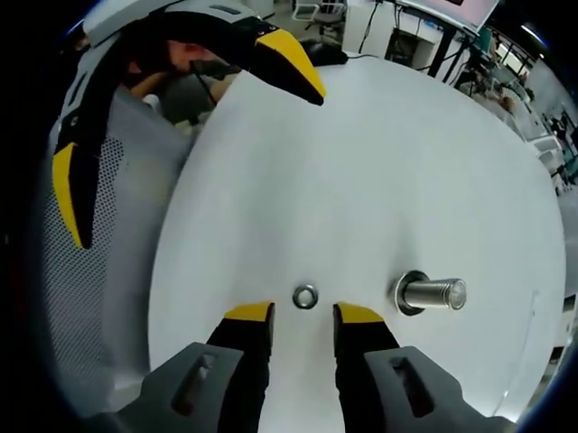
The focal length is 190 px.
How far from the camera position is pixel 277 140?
0.178 meters

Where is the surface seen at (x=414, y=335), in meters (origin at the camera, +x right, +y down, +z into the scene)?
(0.101, 0.097, 0.117)

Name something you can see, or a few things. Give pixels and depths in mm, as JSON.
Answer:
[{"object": "upright large bolt", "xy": [432, 293], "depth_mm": 85}, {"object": "steel washer", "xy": [305, 296], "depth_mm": 134}]

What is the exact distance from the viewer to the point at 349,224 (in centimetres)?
15.0

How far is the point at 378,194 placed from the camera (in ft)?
0.515

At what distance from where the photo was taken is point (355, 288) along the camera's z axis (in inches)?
5.27

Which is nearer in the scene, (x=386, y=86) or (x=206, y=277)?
(x=206, y=277)

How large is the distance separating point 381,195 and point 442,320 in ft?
0.436

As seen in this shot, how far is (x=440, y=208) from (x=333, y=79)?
0.218 metres

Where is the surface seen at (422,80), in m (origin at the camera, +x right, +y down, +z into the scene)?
(0.240, -0.265, 0.229)

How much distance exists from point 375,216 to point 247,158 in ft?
0.420

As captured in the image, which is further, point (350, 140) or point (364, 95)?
point (364, 95)

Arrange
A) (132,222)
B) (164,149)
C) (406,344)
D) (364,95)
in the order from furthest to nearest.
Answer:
(364,95), (164,149), (132,222), (406,344)

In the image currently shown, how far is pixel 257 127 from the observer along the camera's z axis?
185 millimetres

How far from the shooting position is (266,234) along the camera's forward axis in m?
0.149

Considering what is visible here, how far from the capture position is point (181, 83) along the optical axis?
1.663 feet

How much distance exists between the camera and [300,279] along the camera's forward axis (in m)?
0.138

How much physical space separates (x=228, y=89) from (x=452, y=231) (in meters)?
0.330
